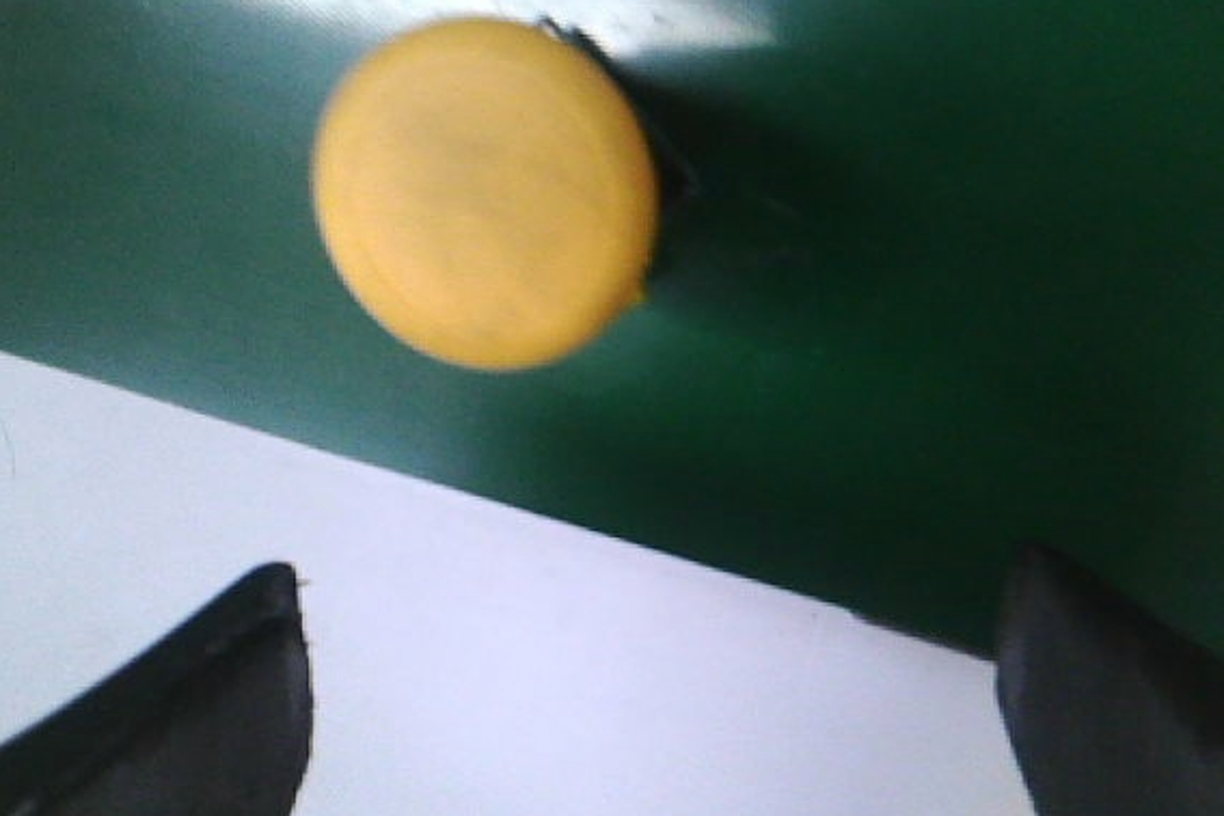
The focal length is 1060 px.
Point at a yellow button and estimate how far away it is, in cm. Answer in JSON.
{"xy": [488, 193], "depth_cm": 11.5}
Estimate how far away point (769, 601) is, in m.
0.276
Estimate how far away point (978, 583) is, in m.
0.200
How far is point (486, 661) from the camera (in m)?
0.286
